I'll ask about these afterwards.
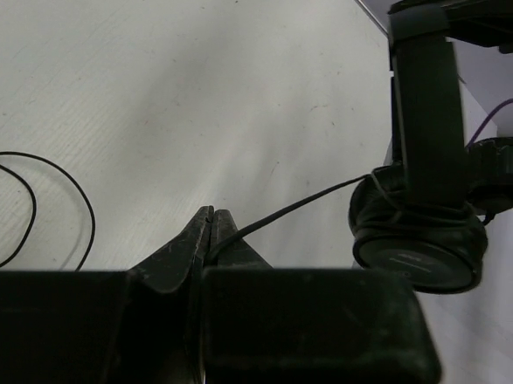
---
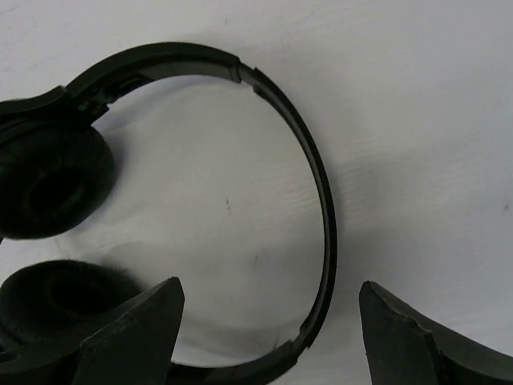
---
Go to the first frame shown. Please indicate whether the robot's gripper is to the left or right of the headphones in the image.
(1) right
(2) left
(2)

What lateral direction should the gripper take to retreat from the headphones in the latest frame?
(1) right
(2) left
(1)

